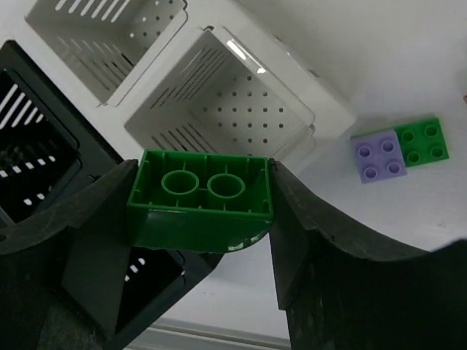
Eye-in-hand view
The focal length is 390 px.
If an ultrasonic sensor beside the lens pinged both, which echo would return first: the light purple lego at (378, 155) or the green brick at (193, 202)?
Answer:
The green brick.
If paper is unrolled rightward across the image from beyond both, which of the light purple lego at (378, 155) or the green brick at (193, 202) vanishes under it first?
Answer:
The green brick.
After trading the spots of the light purple lego at (378, 155) and the green brick at (193, 202), which way would the light purple lego at (378, 155) have moved in the picture, left or right?
Answer:
Left.
